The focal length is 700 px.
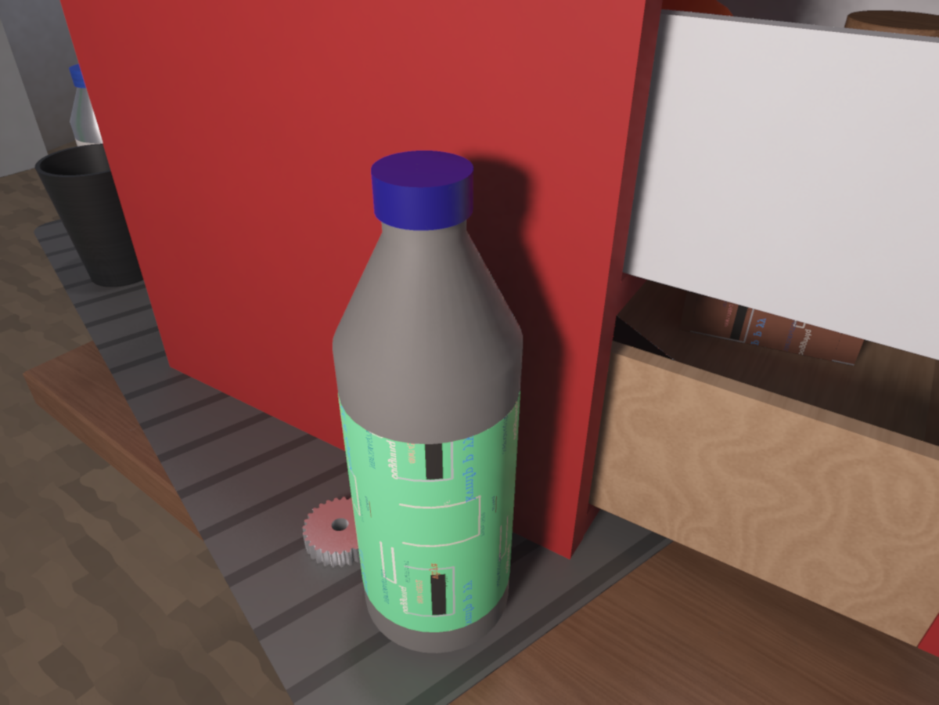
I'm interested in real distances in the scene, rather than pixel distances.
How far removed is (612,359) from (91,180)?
39.2 centimetres

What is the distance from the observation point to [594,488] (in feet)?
1.096

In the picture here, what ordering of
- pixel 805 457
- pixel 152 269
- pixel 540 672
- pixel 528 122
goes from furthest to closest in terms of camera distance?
pixel 152 269 → pixel 540 672 → pixel 805 457 → pixel 528 122

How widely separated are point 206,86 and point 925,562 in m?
0.347

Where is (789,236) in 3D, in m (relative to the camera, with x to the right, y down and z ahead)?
(0.104, -0.038, 0.228)

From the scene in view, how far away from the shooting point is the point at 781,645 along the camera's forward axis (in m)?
0.298

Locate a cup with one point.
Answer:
(91, 212)

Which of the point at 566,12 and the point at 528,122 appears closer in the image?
the point at 566,12

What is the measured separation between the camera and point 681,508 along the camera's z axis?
0.311 meters

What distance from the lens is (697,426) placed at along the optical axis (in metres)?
0.284

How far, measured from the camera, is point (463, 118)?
0.244m

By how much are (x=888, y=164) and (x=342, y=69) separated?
0.186 m

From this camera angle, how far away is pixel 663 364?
282 millimetres

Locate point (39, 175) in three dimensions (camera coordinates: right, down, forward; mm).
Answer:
(-299, -123, 487)

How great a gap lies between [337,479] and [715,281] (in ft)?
0.727

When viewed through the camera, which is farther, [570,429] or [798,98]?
[570,429]

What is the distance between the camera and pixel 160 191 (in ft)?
1.194

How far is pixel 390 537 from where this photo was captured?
10.06 inches
